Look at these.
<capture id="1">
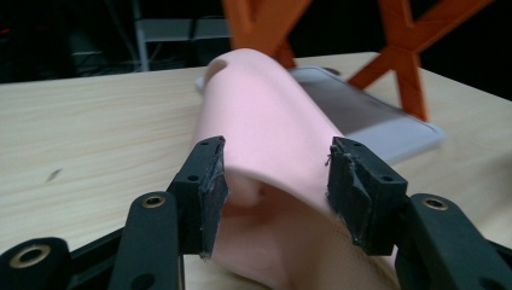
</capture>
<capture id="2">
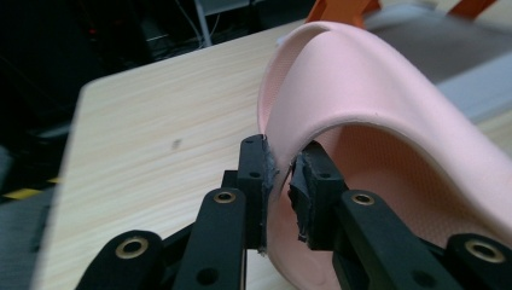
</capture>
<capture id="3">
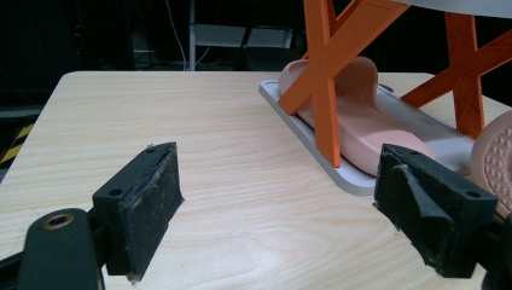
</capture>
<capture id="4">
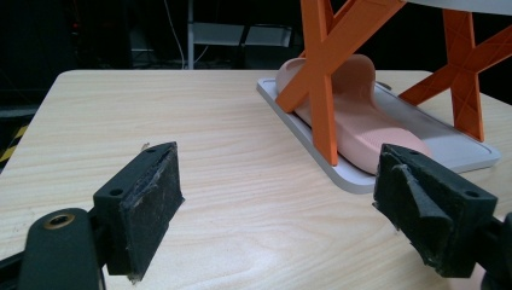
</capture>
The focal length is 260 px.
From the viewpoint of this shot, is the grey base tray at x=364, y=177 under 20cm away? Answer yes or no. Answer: No
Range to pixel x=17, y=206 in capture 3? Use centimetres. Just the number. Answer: 19
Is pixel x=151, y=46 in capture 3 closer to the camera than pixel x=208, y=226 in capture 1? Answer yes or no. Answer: No
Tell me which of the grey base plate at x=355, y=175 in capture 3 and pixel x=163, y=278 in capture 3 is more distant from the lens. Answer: grey base plate at x=355, y=175 in capture 3
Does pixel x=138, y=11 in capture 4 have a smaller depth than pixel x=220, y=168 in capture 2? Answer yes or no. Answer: No
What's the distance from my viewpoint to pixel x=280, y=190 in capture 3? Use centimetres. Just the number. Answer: 24
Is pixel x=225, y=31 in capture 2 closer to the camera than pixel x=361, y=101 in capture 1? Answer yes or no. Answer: No
